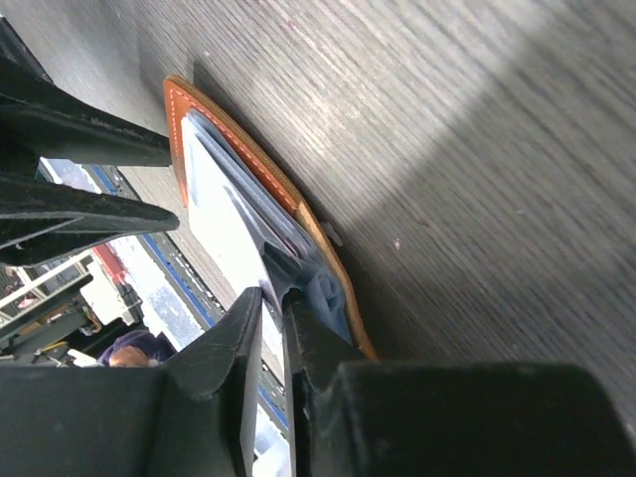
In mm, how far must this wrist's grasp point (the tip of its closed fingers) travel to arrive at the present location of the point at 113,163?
99

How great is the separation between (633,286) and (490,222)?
0.023 metres

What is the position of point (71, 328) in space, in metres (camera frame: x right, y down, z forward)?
(-0.595, 0.216, 0.979)

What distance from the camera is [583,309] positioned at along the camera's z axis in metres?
0.077

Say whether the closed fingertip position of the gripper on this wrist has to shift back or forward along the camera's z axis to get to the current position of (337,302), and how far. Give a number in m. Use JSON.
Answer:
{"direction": "back", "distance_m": 0.023}

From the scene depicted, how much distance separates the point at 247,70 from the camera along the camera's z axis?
11.3 cm

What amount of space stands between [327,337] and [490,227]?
1.60 inches

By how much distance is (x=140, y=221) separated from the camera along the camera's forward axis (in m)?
0.164

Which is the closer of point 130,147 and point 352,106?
point 352,106

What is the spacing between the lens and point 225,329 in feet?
0.326

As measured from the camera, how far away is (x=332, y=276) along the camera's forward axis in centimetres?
12.5

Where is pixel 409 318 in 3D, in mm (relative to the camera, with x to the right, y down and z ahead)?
(25, 22, 121)

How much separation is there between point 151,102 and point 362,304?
12.5cm

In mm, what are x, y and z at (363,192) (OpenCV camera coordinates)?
(11, -11, 105)

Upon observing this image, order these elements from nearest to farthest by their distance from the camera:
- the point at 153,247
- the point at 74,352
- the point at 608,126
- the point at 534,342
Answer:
the point at 608,126 < the point at 534,342 < the point at 153,247 < the point at 74,352

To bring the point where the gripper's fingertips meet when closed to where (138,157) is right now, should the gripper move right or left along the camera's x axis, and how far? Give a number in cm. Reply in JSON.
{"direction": "left", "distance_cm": 5.9}

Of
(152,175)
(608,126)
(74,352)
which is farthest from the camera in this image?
(74,352)

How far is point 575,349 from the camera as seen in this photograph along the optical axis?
0.083m

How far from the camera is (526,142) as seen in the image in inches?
2.68

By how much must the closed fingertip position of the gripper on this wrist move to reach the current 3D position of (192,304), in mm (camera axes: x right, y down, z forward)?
(-94, 38, 220)

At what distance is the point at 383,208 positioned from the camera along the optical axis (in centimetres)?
10.3

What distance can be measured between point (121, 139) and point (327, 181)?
0.095 m

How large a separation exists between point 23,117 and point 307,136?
0.373 ft

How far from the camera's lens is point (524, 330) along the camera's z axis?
0.298 ft

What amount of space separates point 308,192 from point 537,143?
6.7 centimetres

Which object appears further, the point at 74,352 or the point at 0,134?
the point at 74,352

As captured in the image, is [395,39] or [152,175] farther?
[152,175]
